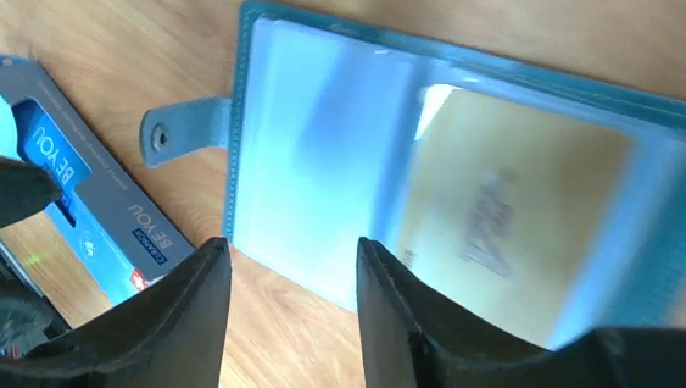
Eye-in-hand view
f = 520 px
Q1. How far into the scene is the spot at (646,99), counting from the camera? A rough figure will do. Answer in a sentence.
A1. Seen from the camera, the spot at (646,99) lies at a depth of 137 millimetres.

Q2. If I'm looking through this camera, how far away is the spot at (156,259)? A rough figure will do. Answer in a sentence.
A2. The depth at the spot at (156,259) is 238 millimetres.

Q3. Looking at this photo, what's the depth of the spot at (339,176)? A rough figure will do. Answer in a sentence.
A3. Along the camera's viewing axis, the spot at (339,176) is 182 millimetres out.

Q4. Need the farther of the spot at (105,71) and the spot at (564,186) from the camera. Answer in a sentence.
A4. Depth comparison of the spot at (105,71) and the spot at (564,186): the farther is the spot at (105,71).

Q5. How far back from the lens is the spot at (194,137)? A rough figure will do. Answer in a sentence.
A5. The range from the camera to the spot at (194,137) is 201 millimetres.

Q6. Tell me the distance from the camera to the spot at (362,53). A rough figure will do. Answer in a sentence.
A6. The depth of the spot at (362,53) is 166 millimetres.

